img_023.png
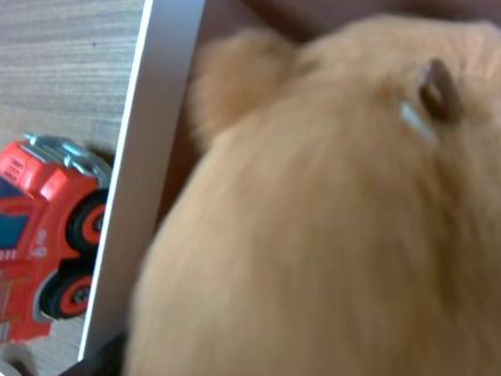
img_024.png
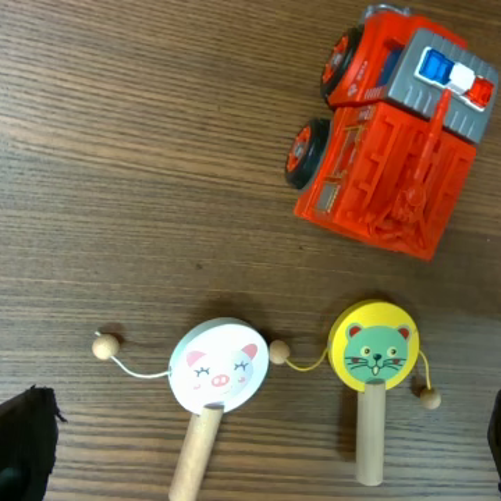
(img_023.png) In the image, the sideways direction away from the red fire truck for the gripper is right.
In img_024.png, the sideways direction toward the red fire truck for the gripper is right.
